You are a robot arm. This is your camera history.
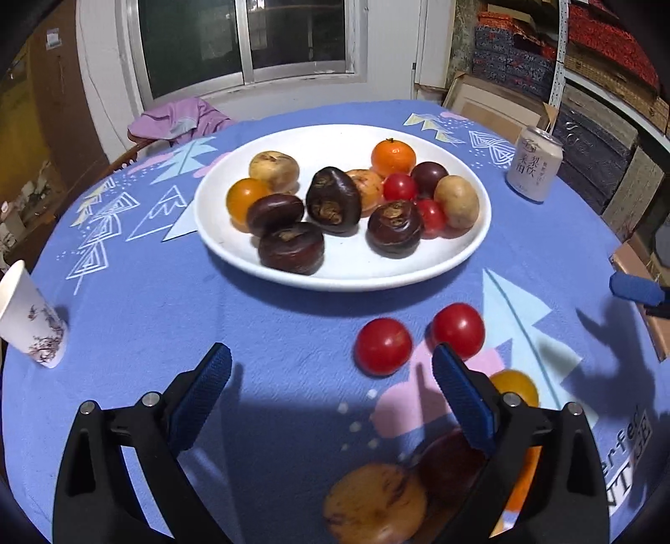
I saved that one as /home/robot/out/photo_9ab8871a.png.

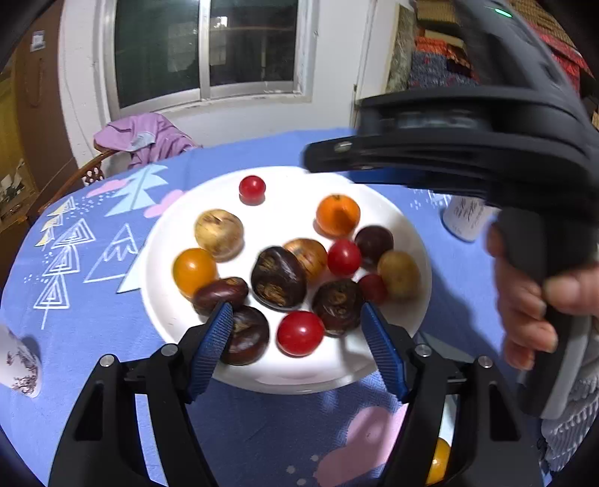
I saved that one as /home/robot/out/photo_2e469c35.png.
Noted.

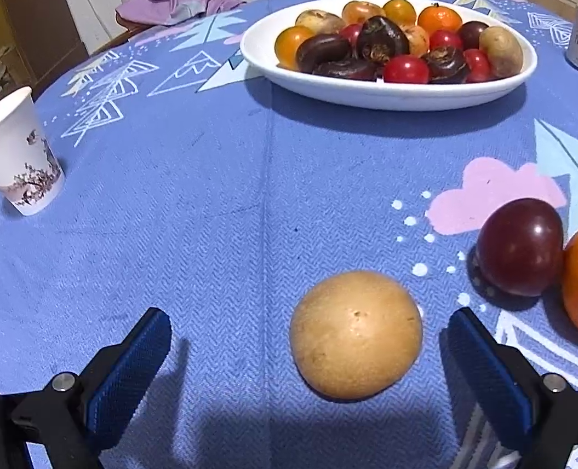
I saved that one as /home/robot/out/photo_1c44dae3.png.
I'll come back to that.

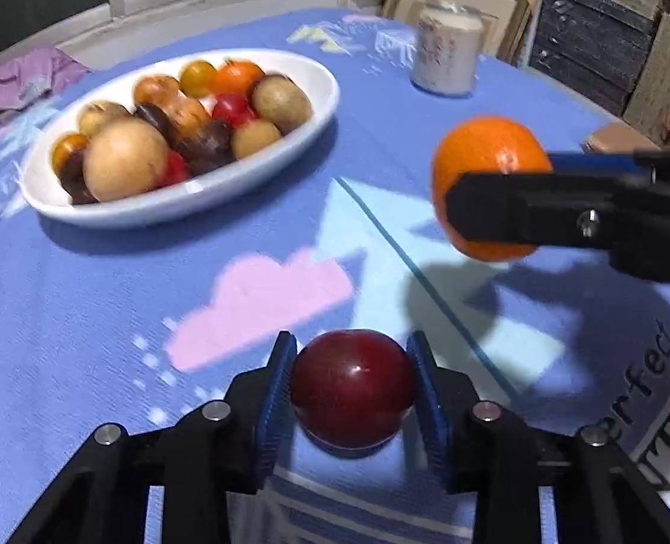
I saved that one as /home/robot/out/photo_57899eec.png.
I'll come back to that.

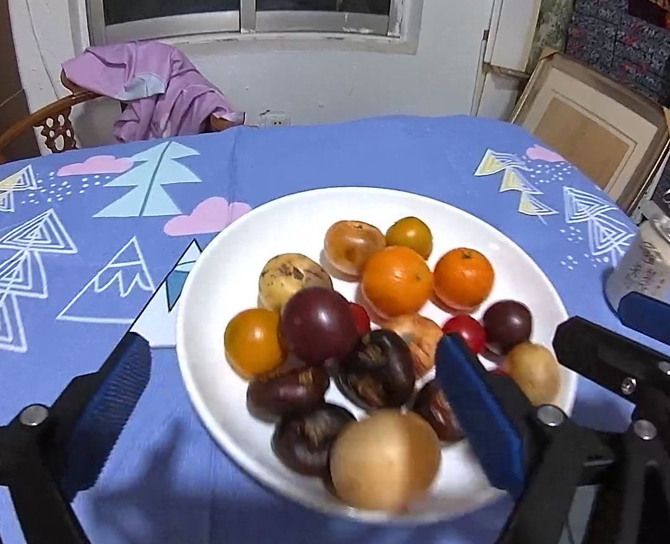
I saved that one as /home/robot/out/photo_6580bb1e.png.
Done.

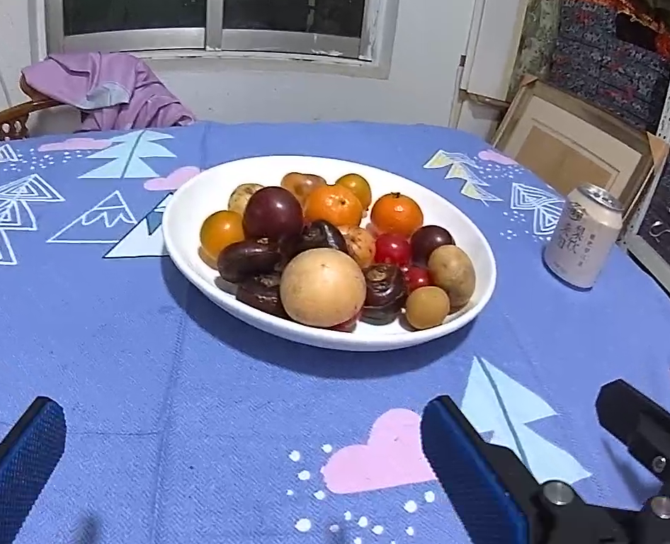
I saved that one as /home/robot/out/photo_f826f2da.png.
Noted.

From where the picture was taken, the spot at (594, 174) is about 114.8 centimetres away.
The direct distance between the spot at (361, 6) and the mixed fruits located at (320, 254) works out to 145.8 centimetres.
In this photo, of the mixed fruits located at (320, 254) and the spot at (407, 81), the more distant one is the spot at (407, 81).
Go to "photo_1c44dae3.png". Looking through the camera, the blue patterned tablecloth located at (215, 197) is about 18.7 centimetres away.
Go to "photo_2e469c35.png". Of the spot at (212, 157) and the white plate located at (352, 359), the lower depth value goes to the white plate located at (352, 359).
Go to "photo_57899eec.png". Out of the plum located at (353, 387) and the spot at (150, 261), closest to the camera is the plum located at (353, 387).
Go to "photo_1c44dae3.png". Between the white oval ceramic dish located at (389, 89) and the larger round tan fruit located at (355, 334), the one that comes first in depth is the larger round tan fruit.
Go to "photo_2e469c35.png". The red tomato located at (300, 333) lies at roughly 13.5 centimetres from the camera.
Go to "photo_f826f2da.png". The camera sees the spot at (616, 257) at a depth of 48.5 centimetres.
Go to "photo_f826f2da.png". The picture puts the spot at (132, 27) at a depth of 118.5 centimetres.
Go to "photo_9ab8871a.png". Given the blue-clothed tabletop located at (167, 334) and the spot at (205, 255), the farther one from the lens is the spot at (205, 255).
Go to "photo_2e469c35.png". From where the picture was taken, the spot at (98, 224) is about 24.1 centimetres away.
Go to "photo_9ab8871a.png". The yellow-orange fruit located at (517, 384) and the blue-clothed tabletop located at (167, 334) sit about 21.2 centimetres from each other.
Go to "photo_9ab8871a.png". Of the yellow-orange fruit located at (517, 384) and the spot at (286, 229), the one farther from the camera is the spot at (286, 229).
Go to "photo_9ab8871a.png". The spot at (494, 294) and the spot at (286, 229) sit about 15.7 centimetres from each other.
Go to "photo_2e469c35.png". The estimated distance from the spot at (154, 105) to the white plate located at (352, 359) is 142.5 centimetres.
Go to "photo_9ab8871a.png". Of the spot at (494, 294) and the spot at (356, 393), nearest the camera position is the spot at (356, 393).
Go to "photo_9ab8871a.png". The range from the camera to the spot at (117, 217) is 24.8 centimetres.
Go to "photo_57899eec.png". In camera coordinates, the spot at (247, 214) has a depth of 20.6 centimetres.
